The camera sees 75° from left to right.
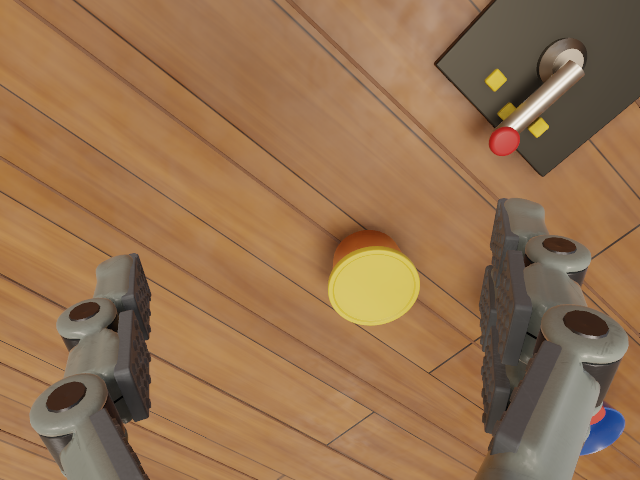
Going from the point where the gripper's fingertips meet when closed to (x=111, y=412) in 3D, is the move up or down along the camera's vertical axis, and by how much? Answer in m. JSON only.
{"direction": "down", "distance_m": 0.030}

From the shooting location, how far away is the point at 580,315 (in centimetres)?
8.3

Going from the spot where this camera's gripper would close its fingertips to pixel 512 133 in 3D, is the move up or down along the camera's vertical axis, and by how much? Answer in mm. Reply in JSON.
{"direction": "up", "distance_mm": 109}

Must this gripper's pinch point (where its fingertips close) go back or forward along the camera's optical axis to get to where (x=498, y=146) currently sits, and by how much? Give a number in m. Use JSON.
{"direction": "forward", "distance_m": 0.251}

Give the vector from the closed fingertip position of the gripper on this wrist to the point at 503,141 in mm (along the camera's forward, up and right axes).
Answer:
(249, 102, 175)

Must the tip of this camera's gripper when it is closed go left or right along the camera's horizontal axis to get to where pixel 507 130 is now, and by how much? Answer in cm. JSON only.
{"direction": "right", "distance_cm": 17.7}

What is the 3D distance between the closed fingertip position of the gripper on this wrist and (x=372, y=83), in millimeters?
330

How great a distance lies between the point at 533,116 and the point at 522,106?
1.4 cm

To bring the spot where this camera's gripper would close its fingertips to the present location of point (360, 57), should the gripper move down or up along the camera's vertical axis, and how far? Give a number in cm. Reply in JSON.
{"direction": "up", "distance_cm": 18.9}

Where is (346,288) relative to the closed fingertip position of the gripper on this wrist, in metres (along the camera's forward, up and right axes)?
(0.324, -0.046, 0.031)

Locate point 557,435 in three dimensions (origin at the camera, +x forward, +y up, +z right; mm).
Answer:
(66, -31, 38)

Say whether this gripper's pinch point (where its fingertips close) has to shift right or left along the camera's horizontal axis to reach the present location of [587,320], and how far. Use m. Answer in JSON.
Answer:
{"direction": "right", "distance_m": 0.054}

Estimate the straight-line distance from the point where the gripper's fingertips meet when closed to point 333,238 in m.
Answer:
0.370

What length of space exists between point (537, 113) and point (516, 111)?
18 millimetres

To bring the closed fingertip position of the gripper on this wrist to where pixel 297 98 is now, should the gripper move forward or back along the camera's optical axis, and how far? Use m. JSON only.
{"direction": "forward", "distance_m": 0.286}

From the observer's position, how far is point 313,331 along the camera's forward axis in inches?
23.47

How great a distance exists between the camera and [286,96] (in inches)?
16.94

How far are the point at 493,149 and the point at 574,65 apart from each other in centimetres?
9.5

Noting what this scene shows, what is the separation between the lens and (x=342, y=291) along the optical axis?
0.472 meters

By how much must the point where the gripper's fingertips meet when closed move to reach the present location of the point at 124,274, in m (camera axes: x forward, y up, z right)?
(-0.016, -0.002, -0.059)
